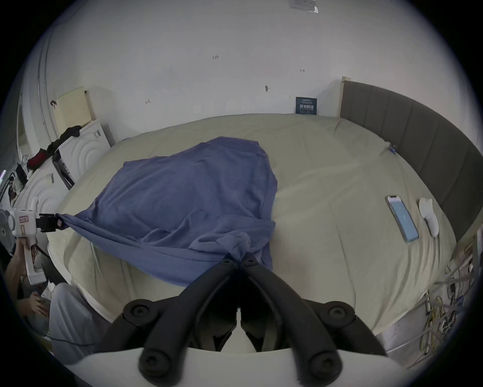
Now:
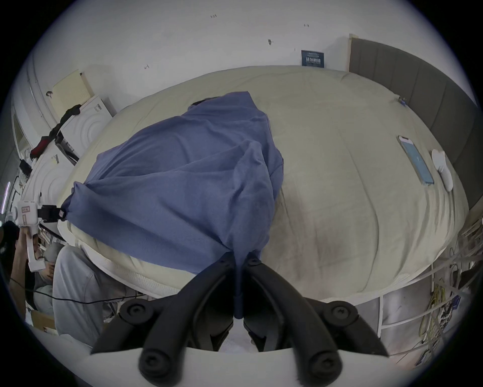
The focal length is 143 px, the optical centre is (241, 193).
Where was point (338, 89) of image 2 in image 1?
[332, 149]
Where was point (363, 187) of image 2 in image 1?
[346, 270]
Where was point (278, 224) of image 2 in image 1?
hidden
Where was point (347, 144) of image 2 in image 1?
[337, 225]
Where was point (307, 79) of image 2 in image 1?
[302, 137]
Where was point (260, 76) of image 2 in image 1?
[257, 131]
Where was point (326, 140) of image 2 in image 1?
[318, 223]
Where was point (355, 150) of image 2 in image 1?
[343, 230]
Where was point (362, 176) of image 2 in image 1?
[346, 259]
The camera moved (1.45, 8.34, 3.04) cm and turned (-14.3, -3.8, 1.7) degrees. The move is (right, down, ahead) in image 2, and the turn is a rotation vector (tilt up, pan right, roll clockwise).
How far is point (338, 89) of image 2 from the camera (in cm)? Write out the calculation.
In image 1: (332, 149)
Lens distortion: too large to triangulate
Depth: about 31.8 cm
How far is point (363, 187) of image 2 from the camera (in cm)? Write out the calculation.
In image 1: (346, 270)
Lens distortion: too large to triangulate
Depth: about 15.3 cm
